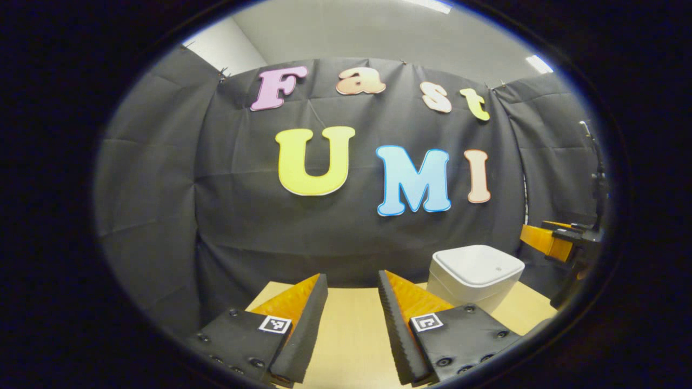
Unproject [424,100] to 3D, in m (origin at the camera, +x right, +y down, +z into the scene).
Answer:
(0.319, -0.467, 0.580)

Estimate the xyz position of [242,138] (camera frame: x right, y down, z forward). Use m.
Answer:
(-0.428, -0.265, 0.563)

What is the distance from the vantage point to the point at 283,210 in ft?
1.98

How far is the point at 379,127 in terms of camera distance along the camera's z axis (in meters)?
0.59

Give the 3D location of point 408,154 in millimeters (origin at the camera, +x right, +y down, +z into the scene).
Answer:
(221, -178, 603)

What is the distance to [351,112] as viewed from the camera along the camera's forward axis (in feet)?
1.91

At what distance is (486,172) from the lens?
0.57m

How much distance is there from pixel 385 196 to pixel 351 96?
1.517ft

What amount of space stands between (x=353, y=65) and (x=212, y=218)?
982 mm

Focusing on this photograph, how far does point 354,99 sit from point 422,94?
0.31m

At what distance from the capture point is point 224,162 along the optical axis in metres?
0.57

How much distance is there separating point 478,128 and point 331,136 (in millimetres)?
651

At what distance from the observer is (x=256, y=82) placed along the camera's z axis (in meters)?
0.53

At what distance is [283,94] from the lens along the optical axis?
559 mm

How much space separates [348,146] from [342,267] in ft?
1.72

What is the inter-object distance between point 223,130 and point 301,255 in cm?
68.9

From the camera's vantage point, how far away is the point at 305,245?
620mm

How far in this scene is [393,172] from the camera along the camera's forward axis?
0.59 meters
